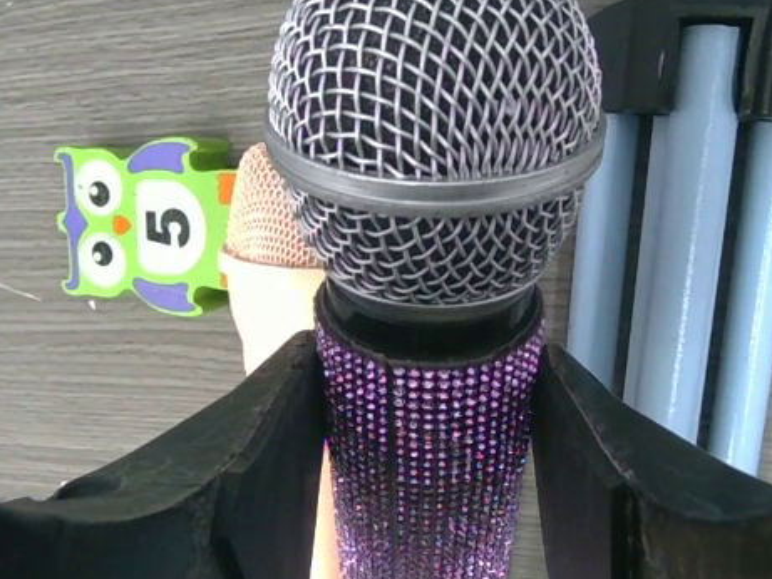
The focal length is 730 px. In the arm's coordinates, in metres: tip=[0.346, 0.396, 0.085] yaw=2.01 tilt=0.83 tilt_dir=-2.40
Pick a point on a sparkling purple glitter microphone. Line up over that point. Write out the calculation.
Sparkling purple glitter microphone: pixel (432, 79)
Where the gripper would land: (432, 359)
Offset right in the image ≈ 0.019 m
Offset up in the image ≈ 0.046 m
Image right, in the arm's axes = (cos(yaw), sin(yaw)) = (cos(2.01), sin(2.01)) = (-0.425, 0.905)
Image up, in the arm's axes = (-sin(yaw), cos(yaw)) = (-0.905, -0.425)
Move = offset right × image right + offset up × image up = 0.019 × (-0.425, 0.905) + 0.046 × (-0.905, -0.425) = (-0.050, -0.002) m
New position = tip + move = (0.346, 0.396) + (-0.050, -0.002) = (0.296, 0.394) m
Length of the move = √((-0.050)² + (-0.002)²) = 0.050 m
Lined up before the move (within 0.02 m)? 0.050 ≥ 0.02, so no
